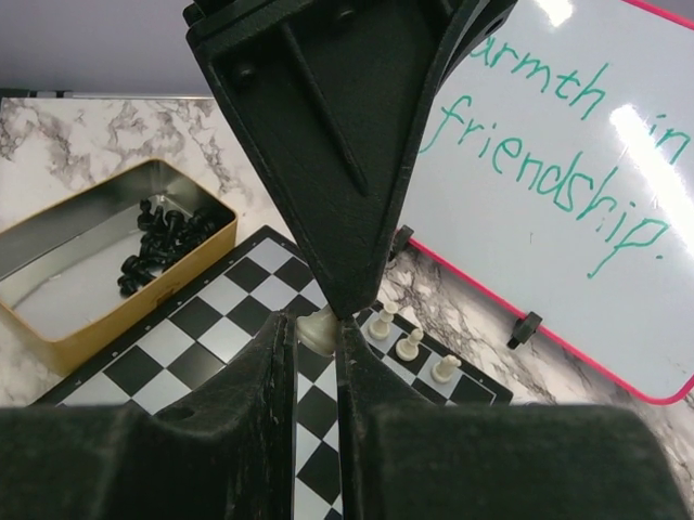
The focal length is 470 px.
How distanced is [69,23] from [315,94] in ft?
1.929

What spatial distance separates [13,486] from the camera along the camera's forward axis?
3.0cm

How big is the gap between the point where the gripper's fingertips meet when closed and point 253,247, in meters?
0.315

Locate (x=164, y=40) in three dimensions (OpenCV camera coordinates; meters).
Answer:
(-0.237, -0.284, 0.601)

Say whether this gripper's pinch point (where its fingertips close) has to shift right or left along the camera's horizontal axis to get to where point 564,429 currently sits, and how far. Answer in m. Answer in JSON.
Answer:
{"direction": "right", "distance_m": 0.024}

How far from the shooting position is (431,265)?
51.5 centimetres

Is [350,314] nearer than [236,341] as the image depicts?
Yes

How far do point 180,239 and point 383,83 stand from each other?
352mm

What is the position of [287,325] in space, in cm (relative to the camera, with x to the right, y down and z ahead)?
(-1.6, 1.8, 12.8)

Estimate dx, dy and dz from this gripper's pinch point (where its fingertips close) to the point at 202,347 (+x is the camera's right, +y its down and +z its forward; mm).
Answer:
(-106, 50, 222)

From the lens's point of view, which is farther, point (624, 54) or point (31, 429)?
point (624, 54)

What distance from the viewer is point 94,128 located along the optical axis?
53.4cm

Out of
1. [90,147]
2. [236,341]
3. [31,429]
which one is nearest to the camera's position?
[31,429]

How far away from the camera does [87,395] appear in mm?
326

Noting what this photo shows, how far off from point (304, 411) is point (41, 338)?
19.0 centimetres

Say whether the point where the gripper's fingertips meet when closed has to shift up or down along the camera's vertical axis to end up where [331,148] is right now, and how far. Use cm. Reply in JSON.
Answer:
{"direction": "up", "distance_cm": 5.0}

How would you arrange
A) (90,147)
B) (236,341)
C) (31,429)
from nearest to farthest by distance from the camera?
1. (31,429)
2. (236,341)
3. (90,147)

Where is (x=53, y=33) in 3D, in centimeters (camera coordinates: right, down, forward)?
(-35.3, -27.4, 55.3)

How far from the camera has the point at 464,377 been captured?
0.411 metres

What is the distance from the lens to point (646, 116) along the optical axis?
42.9 centimetres

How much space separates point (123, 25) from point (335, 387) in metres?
0.513

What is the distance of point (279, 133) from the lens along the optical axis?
0.423ft

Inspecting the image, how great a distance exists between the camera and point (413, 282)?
493mm

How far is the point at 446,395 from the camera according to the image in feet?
1.295

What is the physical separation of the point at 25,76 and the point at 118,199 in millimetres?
292

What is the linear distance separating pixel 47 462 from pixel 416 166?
0.488 m
